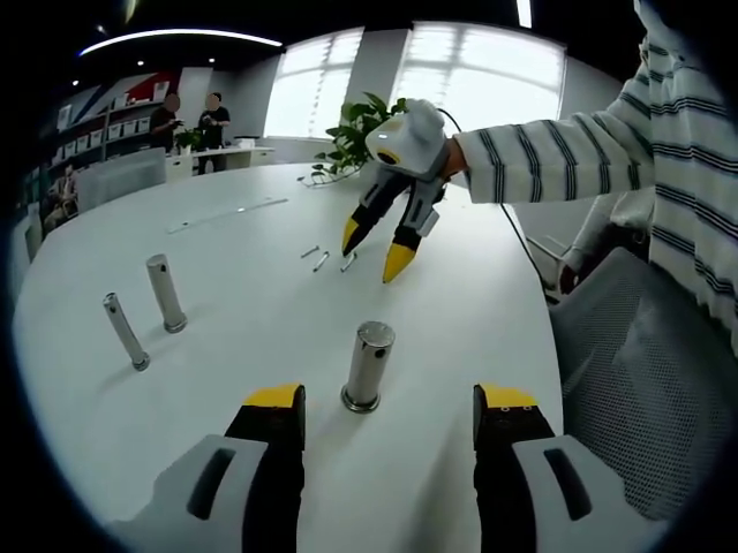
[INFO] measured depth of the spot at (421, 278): 31.8cm
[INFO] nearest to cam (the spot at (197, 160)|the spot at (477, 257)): The spot at (477, 257)
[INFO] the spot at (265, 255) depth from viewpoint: 28.8cm
